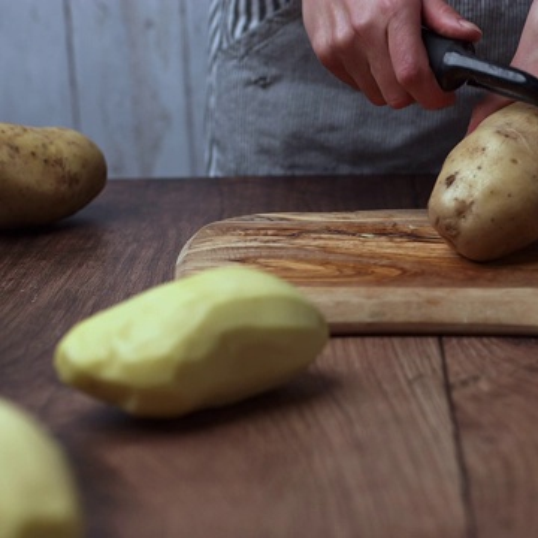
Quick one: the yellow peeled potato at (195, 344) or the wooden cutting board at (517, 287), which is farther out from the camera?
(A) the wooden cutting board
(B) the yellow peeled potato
A
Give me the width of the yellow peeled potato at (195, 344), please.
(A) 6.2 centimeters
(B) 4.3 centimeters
A
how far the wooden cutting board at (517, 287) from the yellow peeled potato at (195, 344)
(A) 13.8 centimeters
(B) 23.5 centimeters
B
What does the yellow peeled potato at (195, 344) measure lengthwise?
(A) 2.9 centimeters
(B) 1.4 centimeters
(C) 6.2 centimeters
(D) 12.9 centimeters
D
